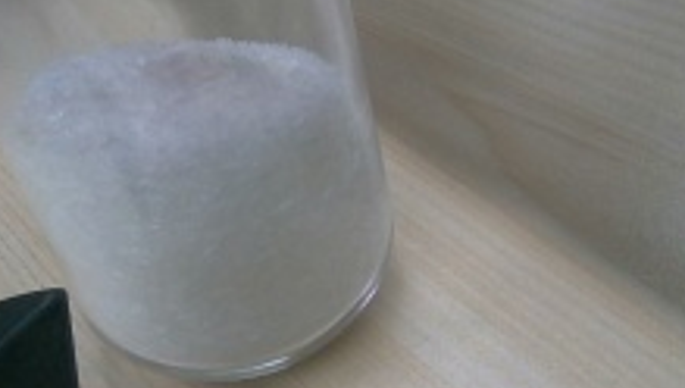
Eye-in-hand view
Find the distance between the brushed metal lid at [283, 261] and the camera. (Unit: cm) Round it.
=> Brushed metal lid not found
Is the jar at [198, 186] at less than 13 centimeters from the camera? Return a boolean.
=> True
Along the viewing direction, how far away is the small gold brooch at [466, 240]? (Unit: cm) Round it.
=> Small gold brooch not found
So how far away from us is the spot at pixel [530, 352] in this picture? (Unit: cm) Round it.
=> 13
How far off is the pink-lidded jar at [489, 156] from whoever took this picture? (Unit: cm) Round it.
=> Not in the image
